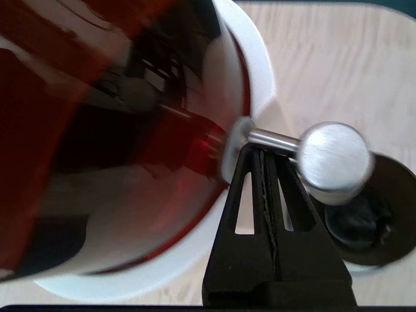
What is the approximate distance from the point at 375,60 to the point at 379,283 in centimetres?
29.2

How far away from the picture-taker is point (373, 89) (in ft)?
1.199

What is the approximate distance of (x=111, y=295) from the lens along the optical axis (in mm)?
153

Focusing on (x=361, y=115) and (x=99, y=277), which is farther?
(x=361, y=115)

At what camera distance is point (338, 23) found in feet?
1.364

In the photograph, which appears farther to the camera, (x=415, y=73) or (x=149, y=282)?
(x=415, y=73)

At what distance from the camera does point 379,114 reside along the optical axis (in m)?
0.353

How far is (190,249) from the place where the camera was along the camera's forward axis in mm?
147

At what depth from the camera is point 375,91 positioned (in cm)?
36.4

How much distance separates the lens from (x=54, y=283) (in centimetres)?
16.2

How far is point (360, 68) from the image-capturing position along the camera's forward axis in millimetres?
382

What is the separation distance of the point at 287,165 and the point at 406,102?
0.328 m

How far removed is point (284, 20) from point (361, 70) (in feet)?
0.509

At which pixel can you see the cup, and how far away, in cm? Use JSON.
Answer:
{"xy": [410, 216], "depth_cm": 17.6}

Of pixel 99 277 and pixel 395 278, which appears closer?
pixel 99 277

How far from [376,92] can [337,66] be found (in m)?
0.068

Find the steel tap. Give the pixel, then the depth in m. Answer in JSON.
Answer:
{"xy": [333, 159], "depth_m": 0.102}

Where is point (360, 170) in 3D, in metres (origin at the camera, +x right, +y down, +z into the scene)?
(0.057, 0.005, 0.100)

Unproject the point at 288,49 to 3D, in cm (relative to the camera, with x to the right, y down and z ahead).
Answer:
(12.8, -16.8, 43.8)
